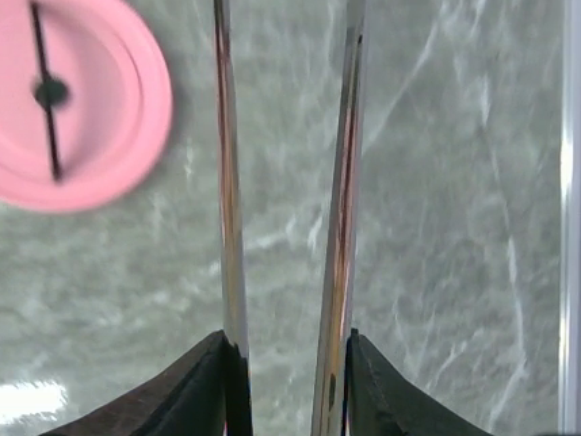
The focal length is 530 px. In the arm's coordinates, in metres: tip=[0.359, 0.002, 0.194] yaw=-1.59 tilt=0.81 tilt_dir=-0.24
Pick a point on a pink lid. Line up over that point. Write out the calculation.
Pink lid: pixel (42, 88)
Going straight down, the gripper lands at: (233, 281)
Offset right in the picture ≈ -0.098 m
Offset up in the picture ≈ 0.104 m
Picture right, in the arm's axes = (cos(yaw), sin(yaw)) = (cos(-1.59), sin(-1.59)) = (-0.019, -1.000)
Picture up, in the arm's axes = (-sin(yaw), cos(yaw)) = (1.000, -0.019)
Move = offset right × picture right + offset up × picture up = -0.098 × (-0.019, -1.000) + 0.104 × (1.000, -0.019) = (0.106, 0.096) m
Goal = tip + move = (0.359, 0.002) + (0.106, 0.096) = (0.465, 0.098) m
Distance to move = √(0.106² + 0.096²) = 0.143 m
Lined up already (within 0.02 m)? 0.143 ≥ 0.02, so no
